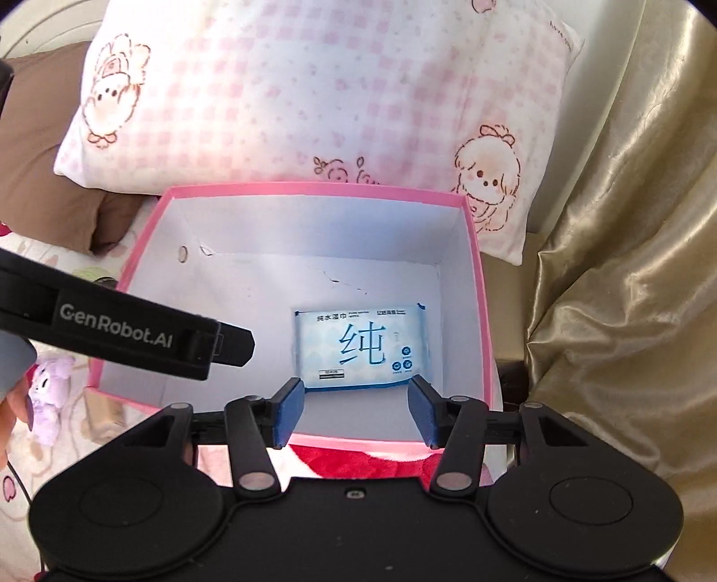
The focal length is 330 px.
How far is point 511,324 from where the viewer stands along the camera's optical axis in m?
0.551

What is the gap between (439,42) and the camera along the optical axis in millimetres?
263

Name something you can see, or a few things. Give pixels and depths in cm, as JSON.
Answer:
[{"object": "wipes pack", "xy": [362, 347], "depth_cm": 29.4}, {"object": "pink box", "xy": [314, 190], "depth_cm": 27.2}]

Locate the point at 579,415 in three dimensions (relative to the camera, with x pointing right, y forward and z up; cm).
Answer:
(34.4, 40.8, -16.2)

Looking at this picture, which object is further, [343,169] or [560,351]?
[560,351]

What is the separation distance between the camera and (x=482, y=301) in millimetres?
220

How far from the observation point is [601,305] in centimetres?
41.9

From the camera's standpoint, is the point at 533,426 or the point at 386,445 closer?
the point at 533,426

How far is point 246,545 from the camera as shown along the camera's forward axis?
0.135 ft

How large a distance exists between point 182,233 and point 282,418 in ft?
0.934

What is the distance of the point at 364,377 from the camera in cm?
28.3

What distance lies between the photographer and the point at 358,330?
30.0 cm

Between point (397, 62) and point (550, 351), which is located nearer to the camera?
point (397, 62)

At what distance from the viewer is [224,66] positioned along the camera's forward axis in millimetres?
271

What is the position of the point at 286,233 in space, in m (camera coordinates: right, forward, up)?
(-0.069, 0.328, 0.078)

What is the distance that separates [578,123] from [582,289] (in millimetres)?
320

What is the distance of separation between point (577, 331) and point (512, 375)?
149 mm

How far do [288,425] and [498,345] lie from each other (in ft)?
1.707
